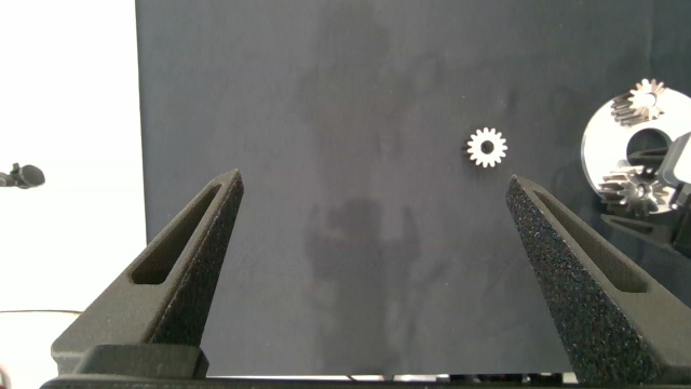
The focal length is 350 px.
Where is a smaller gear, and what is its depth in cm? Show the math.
Position in the image: (488, 147)
Edges: (469, 147), (506, 147)
Apparent size = 506 - 469 = 37 px
Actual size ≈ 4.1 cm
Distance from the camera = focal length * actual size / apparent size = 350 * 4.1 / 37 = 38.8 cm
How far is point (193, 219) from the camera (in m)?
0.098
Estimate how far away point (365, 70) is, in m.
0.409
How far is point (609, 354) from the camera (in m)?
0.074
